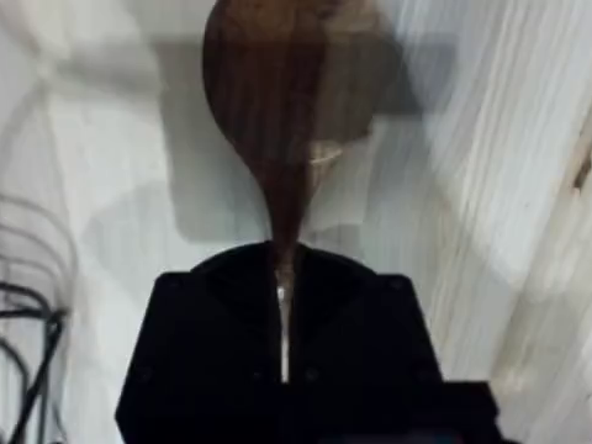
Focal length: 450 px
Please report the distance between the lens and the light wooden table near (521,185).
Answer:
21.1 cm.
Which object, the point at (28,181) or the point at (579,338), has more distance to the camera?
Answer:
The point at (579,338) lies farther out.
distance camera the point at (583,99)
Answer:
Roughly 19.2 cm.
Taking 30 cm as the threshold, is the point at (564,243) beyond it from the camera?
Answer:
no
